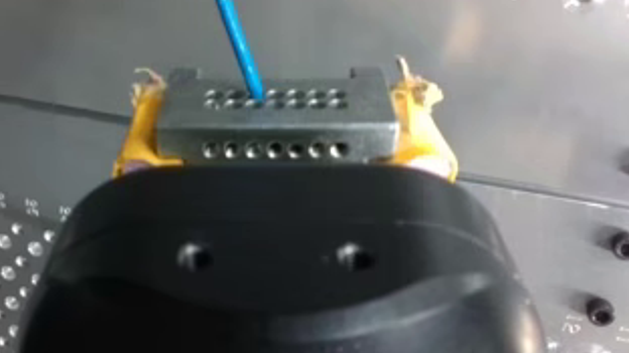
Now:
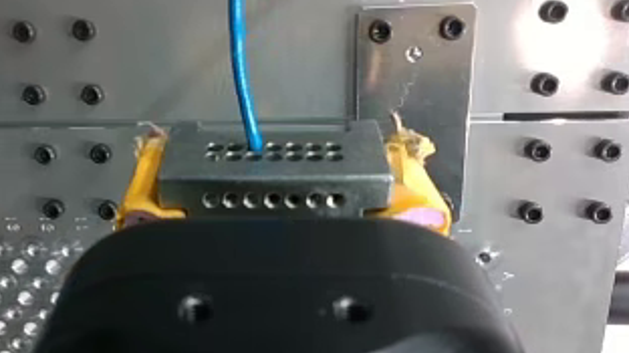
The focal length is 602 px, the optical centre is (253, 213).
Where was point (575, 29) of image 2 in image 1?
out of view
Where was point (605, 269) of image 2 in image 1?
out of view
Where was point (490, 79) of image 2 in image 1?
out of view
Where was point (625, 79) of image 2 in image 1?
out of view
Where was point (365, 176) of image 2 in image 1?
moved
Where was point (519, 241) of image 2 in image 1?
out of view
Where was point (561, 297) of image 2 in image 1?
out of view
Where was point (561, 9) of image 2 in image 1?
out of view
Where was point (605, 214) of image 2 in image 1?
out of view
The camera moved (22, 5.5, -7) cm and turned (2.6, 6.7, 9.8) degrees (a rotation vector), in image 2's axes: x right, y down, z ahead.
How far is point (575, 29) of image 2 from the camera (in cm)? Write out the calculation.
Match in image 1: out of view, so can't triangulate
Depth by eye ~ 26.4 cm
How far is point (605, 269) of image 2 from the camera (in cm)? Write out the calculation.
Match in image 1: out of view, so can't triangulate
Depth by eye ~ 30.5 cm
